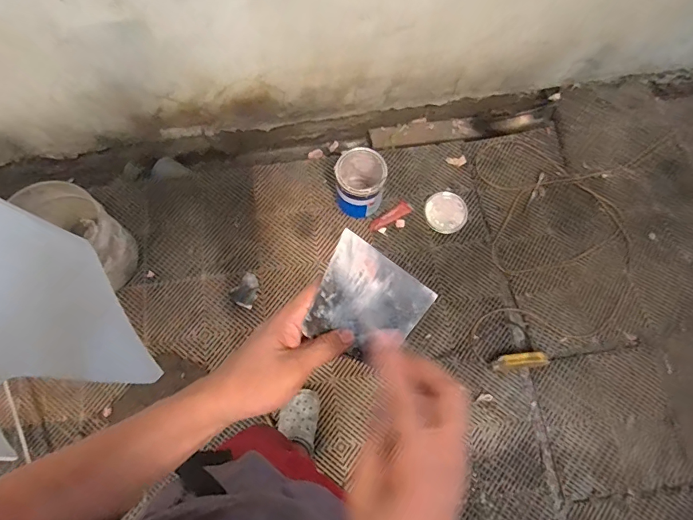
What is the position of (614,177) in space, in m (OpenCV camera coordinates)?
(0.956, -0.294, 1.573)

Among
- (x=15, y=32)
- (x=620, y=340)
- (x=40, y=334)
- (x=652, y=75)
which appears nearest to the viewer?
(x=40, y=334)

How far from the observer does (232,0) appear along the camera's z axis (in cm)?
113.9

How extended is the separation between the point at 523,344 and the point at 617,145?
2.628 feet

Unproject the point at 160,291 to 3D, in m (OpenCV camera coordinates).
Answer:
(-0.633, 0.106, 1.500)

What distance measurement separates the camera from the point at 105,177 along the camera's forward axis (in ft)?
6.10

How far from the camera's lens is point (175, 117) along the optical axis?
158.0 cm

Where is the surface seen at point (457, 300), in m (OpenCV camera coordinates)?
(0.372, 0.138, 1.480)

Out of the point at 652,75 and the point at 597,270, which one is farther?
the point at 652,75

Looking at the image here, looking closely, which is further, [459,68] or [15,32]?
[459,68]

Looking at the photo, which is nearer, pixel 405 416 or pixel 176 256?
pixel 405 416

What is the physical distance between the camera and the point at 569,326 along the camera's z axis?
1471 millimetres

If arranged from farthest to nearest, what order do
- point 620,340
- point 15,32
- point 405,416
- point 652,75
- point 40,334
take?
point 652,75
point 620,340
point 15,32
point 40,334
point 405,416

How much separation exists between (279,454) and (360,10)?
1.16 m

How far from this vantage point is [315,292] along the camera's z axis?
387 mm

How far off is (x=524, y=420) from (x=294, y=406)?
728mm

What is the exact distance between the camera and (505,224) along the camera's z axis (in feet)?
5.10

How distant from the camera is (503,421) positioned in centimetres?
138.4

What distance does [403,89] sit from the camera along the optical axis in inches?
62.85

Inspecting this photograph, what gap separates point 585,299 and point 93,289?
147.8 cm

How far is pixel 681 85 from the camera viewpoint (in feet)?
5.85

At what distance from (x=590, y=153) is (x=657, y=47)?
421mm

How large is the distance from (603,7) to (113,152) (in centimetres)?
178.9
